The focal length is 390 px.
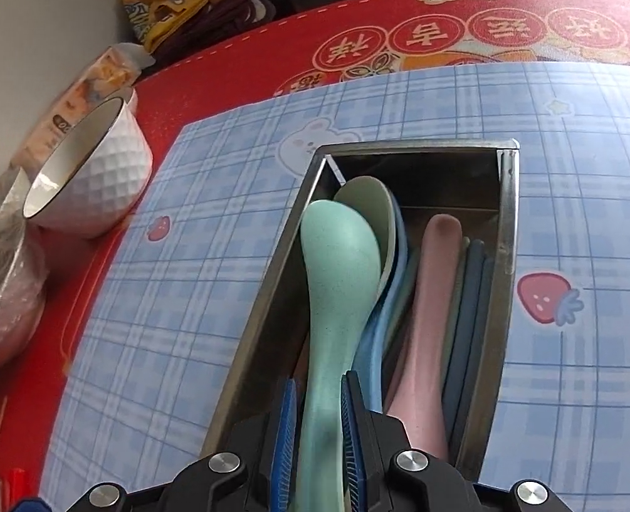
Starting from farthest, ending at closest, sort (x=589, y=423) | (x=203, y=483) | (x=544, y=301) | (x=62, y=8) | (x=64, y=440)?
(x=62, y=8) > (x=64, y=440) > (x=544, y=301) > (x=589, y=423) > (x=203, y=483)

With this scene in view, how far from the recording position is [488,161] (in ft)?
0.489

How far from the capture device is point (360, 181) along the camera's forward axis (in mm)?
176

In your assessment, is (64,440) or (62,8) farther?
(62,8)

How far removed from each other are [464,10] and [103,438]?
453 millimetres

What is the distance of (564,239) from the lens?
15.1 centimetres

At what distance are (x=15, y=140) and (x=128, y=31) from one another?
15.24 inches

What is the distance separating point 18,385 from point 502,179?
426mm

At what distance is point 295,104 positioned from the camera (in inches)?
11.78

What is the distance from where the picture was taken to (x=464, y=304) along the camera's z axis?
6.03 inches

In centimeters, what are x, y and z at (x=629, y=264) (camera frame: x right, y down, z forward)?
(13.9, -0.1, 13.0)

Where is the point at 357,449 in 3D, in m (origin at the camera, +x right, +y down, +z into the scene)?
(0.010, 0.044, 0.082)

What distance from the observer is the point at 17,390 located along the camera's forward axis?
284 mm

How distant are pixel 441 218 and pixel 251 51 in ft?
1.210

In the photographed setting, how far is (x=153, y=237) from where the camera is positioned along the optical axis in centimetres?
28.7

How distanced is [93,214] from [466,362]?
1.011 feet

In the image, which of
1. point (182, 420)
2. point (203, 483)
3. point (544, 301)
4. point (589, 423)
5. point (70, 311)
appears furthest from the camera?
point (70, 311)

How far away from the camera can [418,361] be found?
0.451ft

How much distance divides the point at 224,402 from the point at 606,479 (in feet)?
0.490

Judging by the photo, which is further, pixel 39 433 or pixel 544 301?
pixel 39 433

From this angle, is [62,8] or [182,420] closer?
[182,420]

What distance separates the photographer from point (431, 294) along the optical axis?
15.1 centimetres

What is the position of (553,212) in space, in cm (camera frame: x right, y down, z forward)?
(11.4, -2.3, 16.0)
